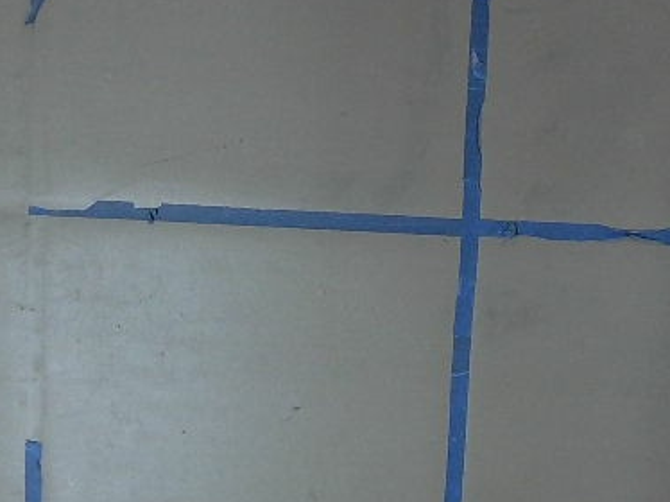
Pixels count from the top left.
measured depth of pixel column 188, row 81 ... 0.471 meters
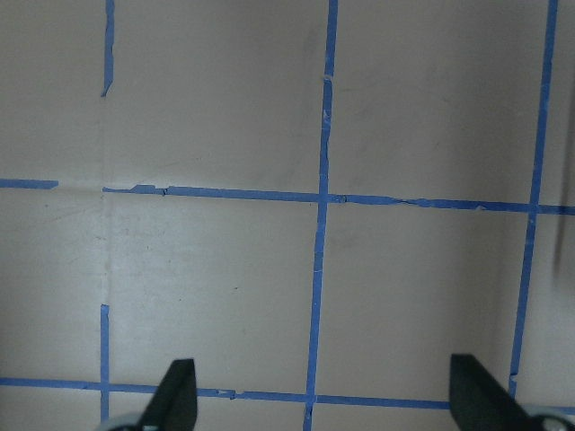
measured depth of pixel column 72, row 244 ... 0.481 meters
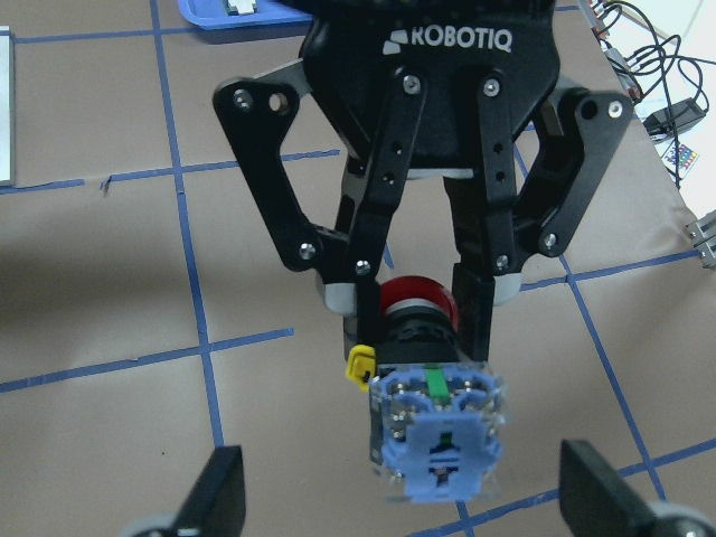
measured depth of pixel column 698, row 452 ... 0.623 meters
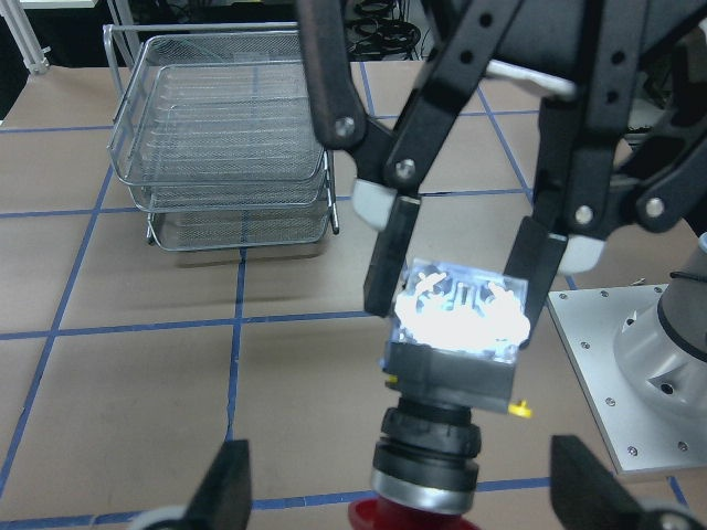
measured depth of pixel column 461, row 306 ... 0.170 meters
